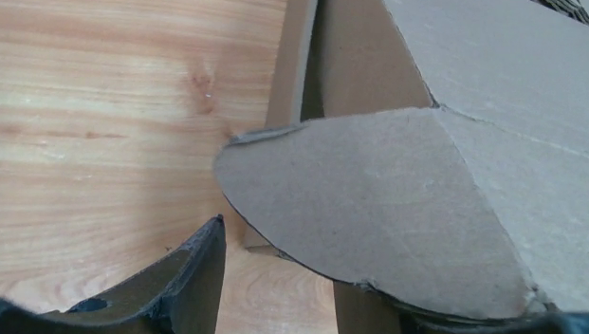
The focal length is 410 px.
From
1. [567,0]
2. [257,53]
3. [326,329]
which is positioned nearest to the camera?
[326,329]

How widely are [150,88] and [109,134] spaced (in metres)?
0.04

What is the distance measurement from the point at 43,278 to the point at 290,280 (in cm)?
13.1

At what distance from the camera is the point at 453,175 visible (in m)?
0.10

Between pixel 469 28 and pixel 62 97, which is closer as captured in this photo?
pixel 469 28

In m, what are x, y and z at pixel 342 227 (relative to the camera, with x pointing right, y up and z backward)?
(0.012, -0.015, -0.101)

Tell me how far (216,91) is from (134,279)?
0.18 metres

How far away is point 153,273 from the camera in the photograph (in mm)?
91

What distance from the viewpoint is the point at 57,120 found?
214 mm

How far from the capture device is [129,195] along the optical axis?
8.64 inches

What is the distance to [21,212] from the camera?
0.20 m

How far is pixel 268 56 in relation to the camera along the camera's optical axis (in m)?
0.27

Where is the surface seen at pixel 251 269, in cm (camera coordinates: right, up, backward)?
(-2.5, -6.0, -23.5)

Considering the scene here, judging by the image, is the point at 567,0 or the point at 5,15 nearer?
the point at 5,15

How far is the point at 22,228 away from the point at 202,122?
0.356 feet

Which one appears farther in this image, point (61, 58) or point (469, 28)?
point (61, 58)

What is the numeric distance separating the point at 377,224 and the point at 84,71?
197mm

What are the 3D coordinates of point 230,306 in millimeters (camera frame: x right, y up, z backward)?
(-36, -78, -226)

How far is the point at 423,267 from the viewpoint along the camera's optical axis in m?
0.09

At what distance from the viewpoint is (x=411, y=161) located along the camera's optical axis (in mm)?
106

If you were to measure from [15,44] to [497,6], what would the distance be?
0.869 feet

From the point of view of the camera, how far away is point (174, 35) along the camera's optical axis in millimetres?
247

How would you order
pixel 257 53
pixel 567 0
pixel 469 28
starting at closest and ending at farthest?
pixel 469 28 < pixel 257 53 < pixel 567 0
